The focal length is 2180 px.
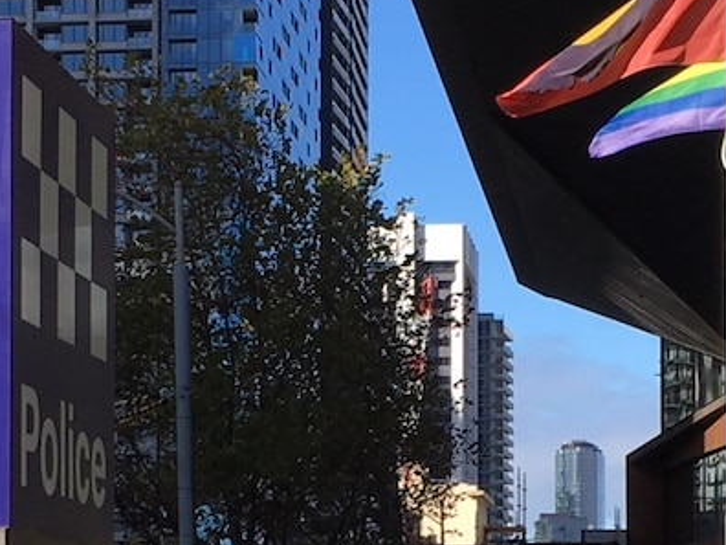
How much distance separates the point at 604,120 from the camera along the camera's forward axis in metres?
26.5

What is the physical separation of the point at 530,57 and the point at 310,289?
11762 mm

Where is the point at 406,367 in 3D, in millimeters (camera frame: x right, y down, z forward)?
(728, 1616, 37059)

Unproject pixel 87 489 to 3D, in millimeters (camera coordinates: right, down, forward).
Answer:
(-1169, 917, 9205)

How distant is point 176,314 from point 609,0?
25.2 ft

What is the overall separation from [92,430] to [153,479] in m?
25.4

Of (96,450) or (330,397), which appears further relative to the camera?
(330,397)

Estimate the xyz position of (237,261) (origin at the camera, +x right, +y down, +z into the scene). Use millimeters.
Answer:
(-2024, -178, 35135)

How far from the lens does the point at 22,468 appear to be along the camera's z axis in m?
8.31

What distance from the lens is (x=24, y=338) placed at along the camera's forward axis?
8368mm

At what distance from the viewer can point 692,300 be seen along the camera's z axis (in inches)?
1484

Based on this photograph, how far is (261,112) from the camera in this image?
36.1 meters

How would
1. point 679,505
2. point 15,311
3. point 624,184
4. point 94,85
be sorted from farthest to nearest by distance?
point 679,505, point 94,85, point 624,184, point 15,311

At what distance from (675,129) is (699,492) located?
34.9m

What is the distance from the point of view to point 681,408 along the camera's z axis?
5414cm

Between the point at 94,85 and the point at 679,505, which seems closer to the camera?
the point at 94,85

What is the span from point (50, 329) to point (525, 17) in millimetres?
15110

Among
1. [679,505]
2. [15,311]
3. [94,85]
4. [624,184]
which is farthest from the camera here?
[679,505]

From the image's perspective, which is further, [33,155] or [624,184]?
[624,184]

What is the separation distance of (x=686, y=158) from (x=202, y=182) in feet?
33.2

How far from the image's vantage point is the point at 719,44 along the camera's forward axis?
1399 centimetres

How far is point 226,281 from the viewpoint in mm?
35280

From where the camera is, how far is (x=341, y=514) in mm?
37515
